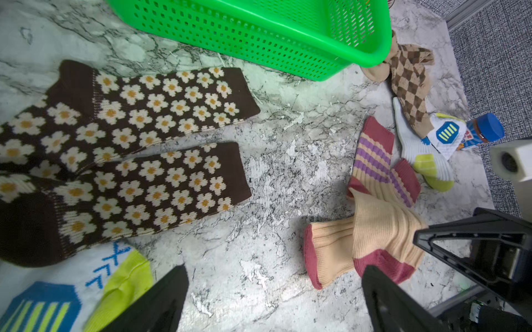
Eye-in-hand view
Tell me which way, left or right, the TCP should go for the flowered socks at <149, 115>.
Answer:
left
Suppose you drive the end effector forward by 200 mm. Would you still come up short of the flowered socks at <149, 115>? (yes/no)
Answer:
No
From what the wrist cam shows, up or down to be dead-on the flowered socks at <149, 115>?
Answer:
It's up.
